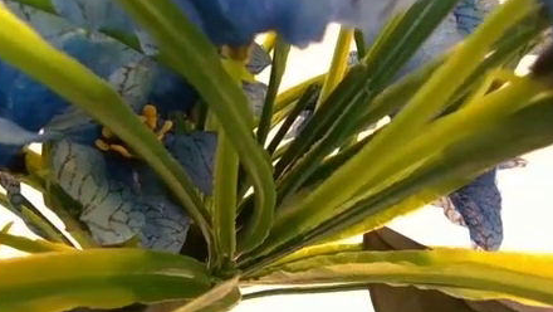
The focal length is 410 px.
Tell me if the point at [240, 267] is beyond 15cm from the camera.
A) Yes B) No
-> B)
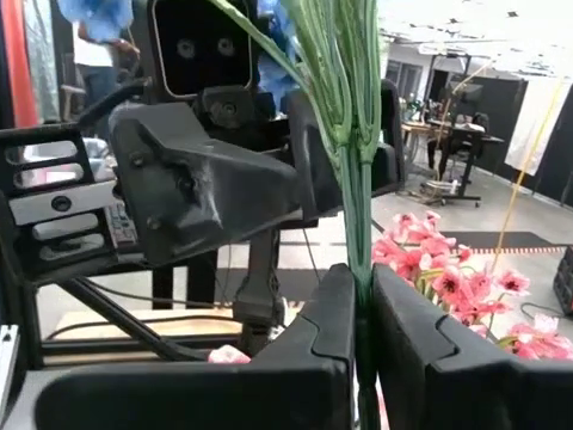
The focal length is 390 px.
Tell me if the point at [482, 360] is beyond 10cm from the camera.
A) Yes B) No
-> B)
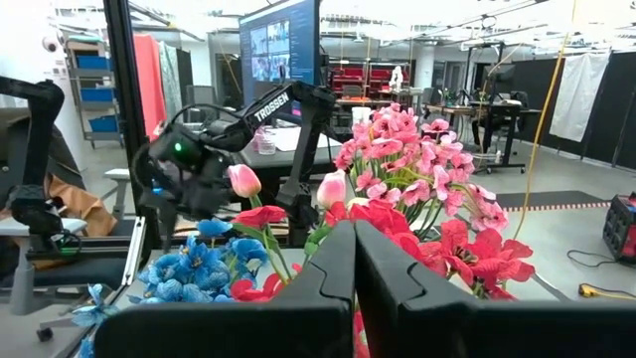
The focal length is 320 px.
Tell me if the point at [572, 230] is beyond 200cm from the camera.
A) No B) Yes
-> B)
